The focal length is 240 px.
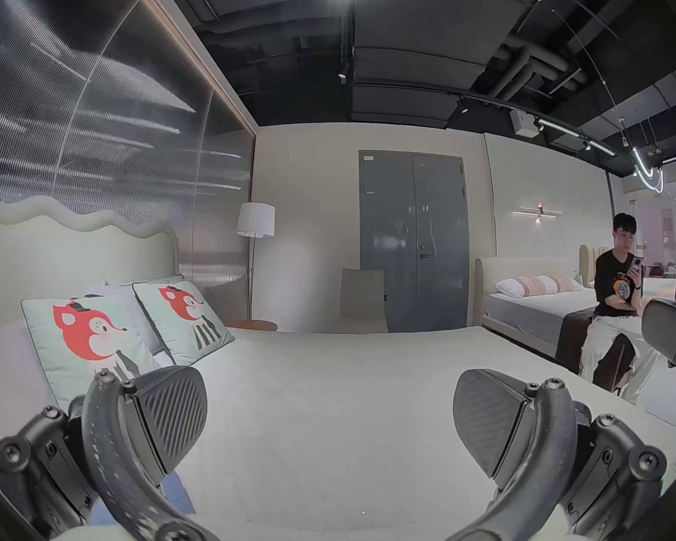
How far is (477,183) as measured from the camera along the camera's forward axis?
283.8 centimetres

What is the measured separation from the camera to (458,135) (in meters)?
2.811

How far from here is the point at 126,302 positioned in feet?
2.480

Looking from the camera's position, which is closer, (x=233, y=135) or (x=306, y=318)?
(x=233, y=135)

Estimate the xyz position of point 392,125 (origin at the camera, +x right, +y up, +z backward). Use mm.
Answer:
(736, 1928, -2825)

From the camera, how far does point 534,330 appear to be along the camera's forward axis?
1727 mm

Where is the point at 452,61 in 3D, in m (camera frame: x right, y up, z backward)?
(1.098, 1.936, -1.546)

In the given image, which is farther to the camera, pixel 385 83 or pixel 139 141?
pixel 385 83

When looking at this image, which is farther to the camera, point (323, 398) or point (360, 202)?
point (360, 202)

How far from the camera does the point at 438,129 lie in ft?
9.230

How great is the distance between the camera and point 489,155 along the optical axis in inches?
109.71

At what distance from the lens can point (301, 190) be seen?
2.886 m

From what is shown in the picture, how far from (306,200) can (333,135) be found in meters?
0.950

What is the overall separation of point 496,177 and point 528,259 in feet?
4.024

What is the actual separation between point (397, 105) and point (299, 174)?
1506 millimetres

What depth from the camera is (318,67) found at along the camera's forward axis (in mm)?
2660

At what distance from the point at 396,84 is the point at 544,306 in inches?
105.21

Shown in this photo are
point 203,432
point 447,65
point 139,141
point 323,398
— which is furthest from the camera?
point 447,65

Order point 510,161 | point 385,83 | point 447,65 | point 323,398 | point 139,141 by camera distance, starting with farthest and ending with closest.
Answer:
1. point 510,161
2. point 385,83
3. point 447,65
4. point 139,141
5. point 323,398

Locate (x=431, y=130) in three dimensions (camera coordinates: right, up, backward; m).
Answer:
(1.298, 1.898, -2.817)

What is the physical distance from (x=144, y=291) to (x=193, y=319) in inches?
9.87

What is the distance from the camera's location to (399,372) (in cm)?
84.9

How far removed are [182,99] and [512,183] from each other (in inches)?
158.66
